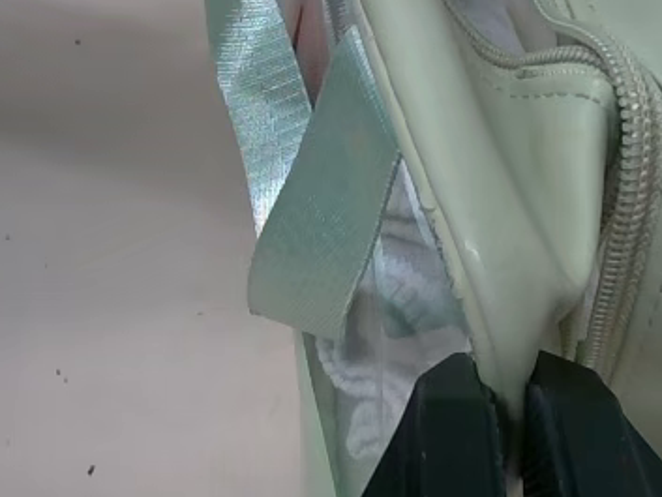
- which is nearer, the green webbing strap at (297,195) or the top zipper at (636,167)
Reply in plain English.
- In this photo, of the green webbing strap at (297,195) and the top zipper at (636,167), the one closer to the camera is the top zipper.
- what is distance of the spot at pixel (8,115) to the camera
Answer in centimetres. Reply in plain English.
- The estimated depth of the spot at pixel (8,115) from the camera is 29.8 centimetres.
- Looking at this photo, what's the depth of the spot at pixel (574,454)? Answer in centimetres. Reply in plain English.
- From where the picture was taken, the spot at pixel (574,454) is about 6.7 centimetres away.
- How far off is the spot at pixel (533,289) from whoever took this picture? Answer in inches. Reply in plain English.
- From the viewpoint of this photo, the spot at pixel (533,289) is 3.3 inches away.
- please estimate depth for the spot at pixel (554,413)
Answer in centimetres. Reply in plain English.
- The spot at pixel (554,413) has a depth from the camera of 7.3 centimetres.
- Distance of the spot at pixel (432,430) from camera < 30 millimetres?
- no
